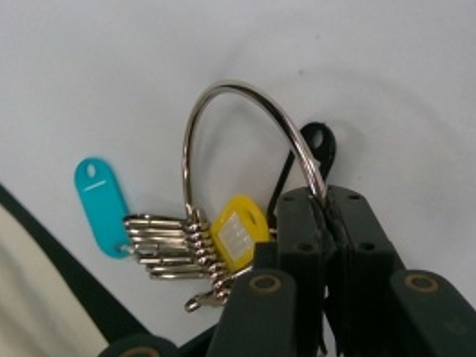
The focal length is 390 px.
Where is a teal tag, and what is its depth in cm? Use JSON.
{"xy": [102, 203], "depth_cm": 18.3}
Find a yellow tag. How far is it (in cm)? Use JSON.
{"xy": [239, 232], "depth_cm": 15.9}
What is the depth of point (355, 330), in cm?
8.2
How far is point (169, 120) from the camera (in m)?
0.167
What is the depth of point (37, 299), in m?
0.290
